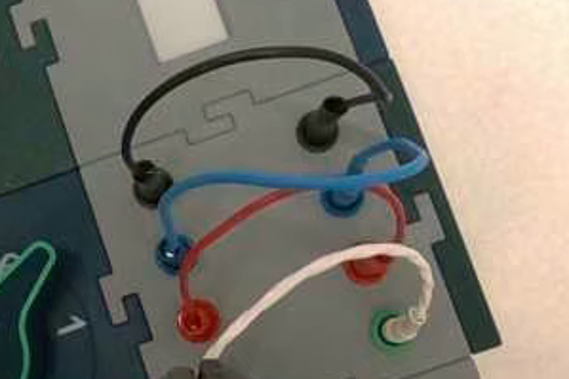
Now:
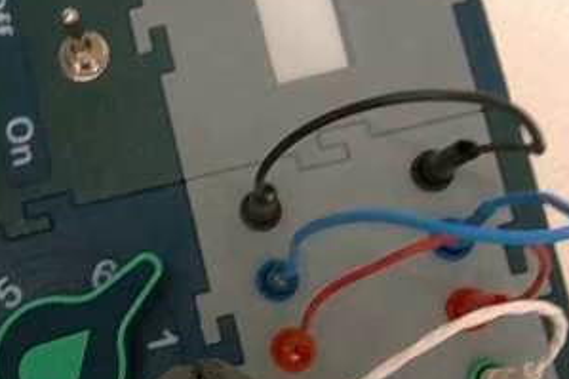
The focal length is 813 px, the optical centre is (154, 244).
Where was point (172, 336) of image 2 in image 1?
[80, 320]
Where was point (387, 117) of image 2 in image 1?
[263, 83]
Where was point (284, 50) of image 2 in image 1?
[163, 29]
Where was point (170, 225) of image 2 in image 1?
[67, 212]
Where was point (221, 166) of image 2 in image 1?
[112, 149]
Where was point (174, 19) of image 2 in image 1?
[53, 11]
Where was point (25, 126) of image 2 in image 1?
out of view
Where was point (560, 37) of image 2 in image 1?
out of view
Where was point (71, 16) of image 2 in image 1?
out of view
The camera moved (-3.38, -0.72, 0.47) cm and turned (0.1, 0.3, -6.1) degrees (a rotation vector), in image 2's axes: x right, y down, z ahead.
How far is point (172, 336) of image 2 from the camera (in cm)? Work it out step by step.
Match in image 1: (80, 320)
Lens distortion: small
With the camera's turn undone = (80, 320) rotated by (-0.1, -0.3, 6.1) degrees = (68, 313)
Parallax in x = 68 − 172 = -104 px
Pixels from centre = 68 − 154 = -86 px
Depth = (focal length × move right − pixels from centre × move ahead) ÷ parallax = (813 × (-3.38) − (-86) × 0.47) ÷ (-104) = (-2747.94 − (-40.42)) ÷ (-104) = -2707.52 ÷ (-104) = 26.0 cm
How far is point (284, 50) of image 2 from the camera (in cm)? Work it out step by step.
Match in image 1: (163, 29)
Lens distortion: small
With the camera's turn undone = (163, 29) rotated by (-0.1, -0.3, 6.1) degrees = (181, 32)
Parallax in x = 181 − 284 = -103 px
Pixels from centre = 181 − 154 = 27 px
Depth = (focal length × move right − pixels from centre × move ahead) ÷ parallax = (813 × (-3.38) − 27 × 0.47) ÷ (-103) = (-2747.94 − 12.69) ÷ (-103) = -2760.63 ÷ (-103) = 26.8 cm
